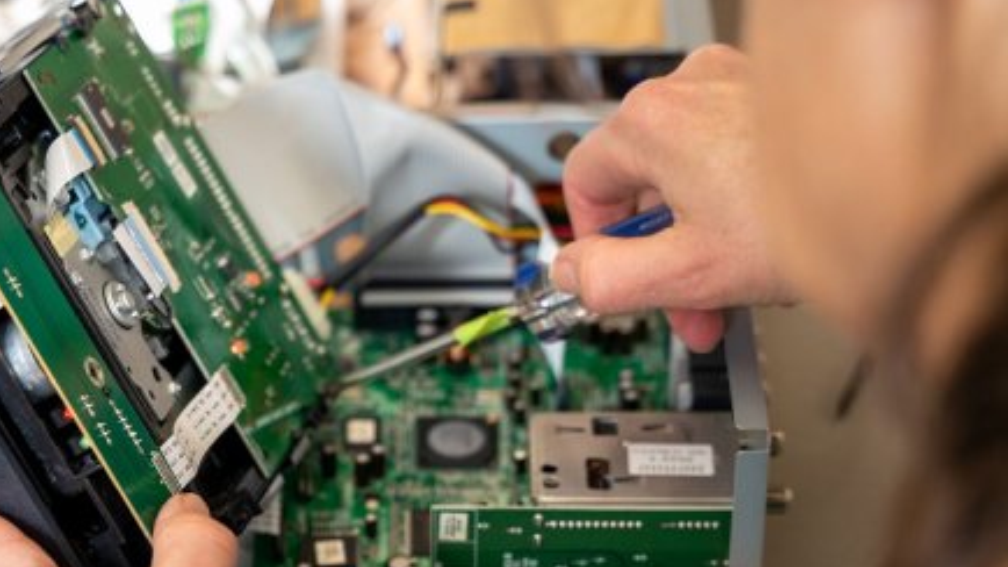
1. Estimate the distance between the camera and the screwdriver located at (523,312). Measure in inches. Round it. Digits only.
40
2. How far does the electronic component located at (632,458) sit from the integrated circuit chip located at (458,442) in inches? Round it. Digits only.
3
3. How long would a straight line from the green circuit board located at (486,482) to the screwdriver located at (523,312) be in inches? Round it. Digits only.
2
